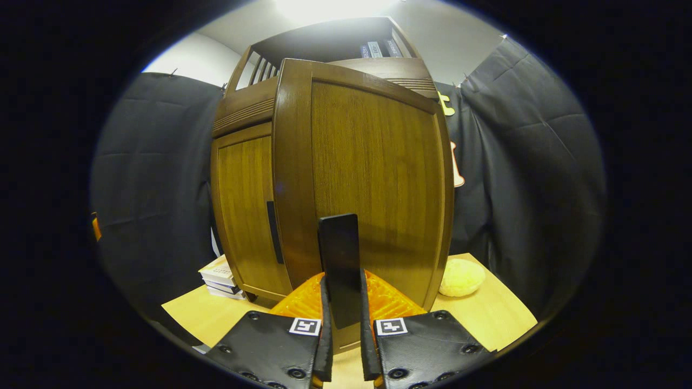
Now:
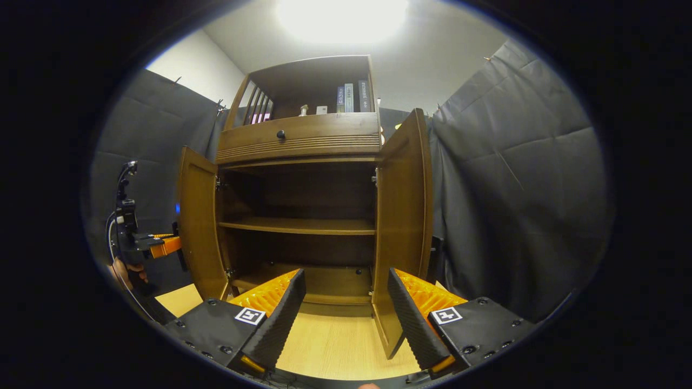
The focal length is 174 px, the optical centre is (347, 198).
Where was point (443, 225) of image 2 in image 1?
[487, 202]
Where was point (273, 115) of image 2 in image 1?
hidden
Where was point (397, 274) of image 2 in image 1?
on the gripper
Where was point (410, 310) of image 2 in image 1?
on the gripper
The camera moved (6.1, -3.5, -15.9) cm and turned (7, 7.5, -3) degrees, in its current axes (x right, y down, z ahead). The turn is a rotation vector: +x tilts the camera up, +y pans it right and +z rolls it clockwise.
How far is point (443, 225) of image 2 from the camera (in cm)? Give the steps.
Match in image 1: (487, 202)
Lens distortion: too large to triangulate
Depth by eye ≈ 107.9 cm
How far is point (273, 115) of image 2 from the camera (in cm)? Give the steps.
Match in image 1: hidden, so can't triangulate
Depth by eye ≈ 84.9 cm
